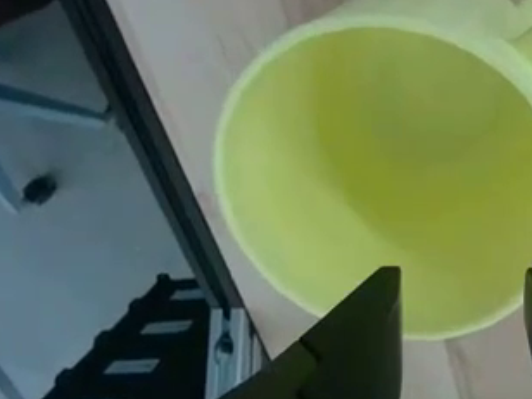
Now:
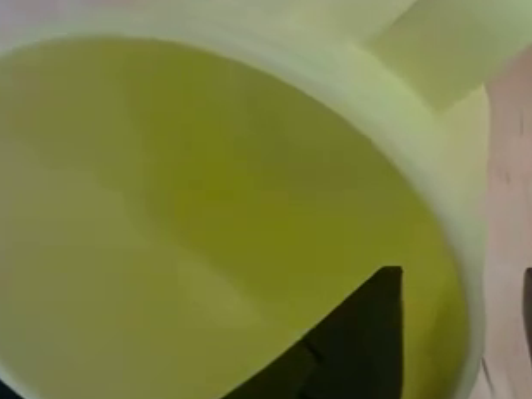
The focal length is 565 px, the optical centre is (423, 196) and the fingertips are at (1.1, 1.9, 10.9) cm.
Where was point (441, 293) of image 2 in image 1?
out of view
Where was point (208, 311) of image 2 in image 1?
[357, 245]
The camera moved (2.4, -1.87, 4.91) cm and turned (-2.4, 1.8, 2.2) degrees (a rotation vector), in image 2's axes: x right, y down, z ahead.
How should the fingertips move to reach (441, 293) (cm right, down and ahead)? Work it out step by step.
Match in image 1: out of view, so can't triangulate
Depth ~ 11.6 cm
Right of the camera = (x - centre x) * depth / focal length = (441 - 423) * 11.6 / 565 = 0.4 cm
Down from the camera = (y - centre y) * depth / focal length = (293 - 196) * 11.6 / 565 = 2.0 cm
Offset = (right, down, depth) - fingertips = (0.4, 2.0, 11.6) - (1.1, 1.9, 10.9) = (-0.7, 0.1, 0.7) cm
Between the fingers? maybe
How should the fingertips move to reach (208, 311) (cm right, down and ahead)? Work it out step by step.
Match in image 1: (357, 245)
Lens distortion: small
Without the rotation = (357, 245) rotated by (2.4, -1.8, -2.2) degrees = (341, 224)
Parallax in x = 341 - 208 = 133 px
Pixels from centre = 341 - 423 = -82 px
Depth = (focal length * move right - pixels from centre * move ahead) / parallax = (565 * 2.4 - (-82) * 4.91) / 133 = (1356 - (-402.62)) / 133 = 1758.62 / 133 = 13.2 cm
Right of the camera = (x - centre x) * depth / focal length = (208 - 423) * 13.2 / 565 = -5.0 cm
Down from the camera = (y - centre y) * depth / focal length = (311 - 196) * 13.2 / 565 = 2.7 cm
Offset = (right, down, depth) - fingertips = (-5.0, 2.7, 13.2) - (1.1, 1.9, 10.9) = (-6.1, 0.8, 2.3) cm
Between the fingers? no
